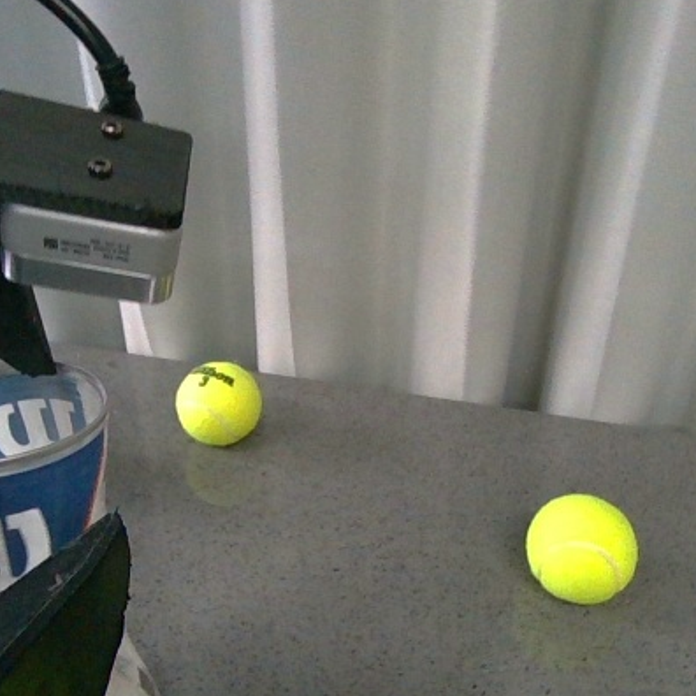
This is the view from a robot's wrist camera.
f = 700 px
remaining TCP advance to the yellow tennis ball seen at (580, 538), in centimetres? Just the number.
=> 24.3
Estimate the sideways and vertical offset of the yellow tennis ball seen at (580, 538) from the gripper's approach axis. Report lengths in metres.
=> 0.129 right; 0.224 down
